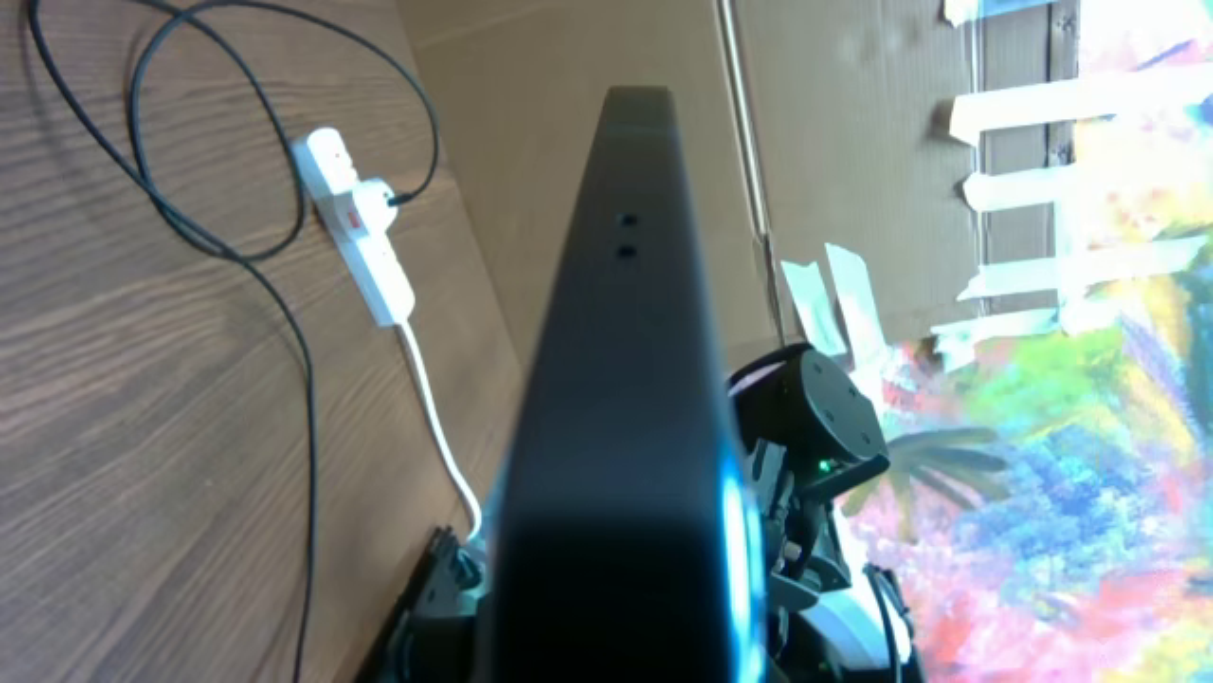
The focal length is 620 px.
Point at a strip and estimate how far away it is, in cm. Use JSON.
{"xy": [1109, 93], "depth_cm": 80.3}
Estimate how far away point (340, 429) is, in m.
0.574
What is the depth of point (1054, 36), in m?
0.783
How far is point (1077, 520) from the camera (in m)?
1.085
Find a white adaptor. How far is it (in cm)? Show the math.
Location: (351, 200)
Edge pixels: (317, 130), (412, 309)
Span in the image = √((412 − 317)² + (309 − 130)²) = 203 px
Actual span ≈ 20.2 cm
Distance from the camera = focal length × actual span ÷ span in the image = 620 × 20.2 ÷ 203 = 61.7 cm
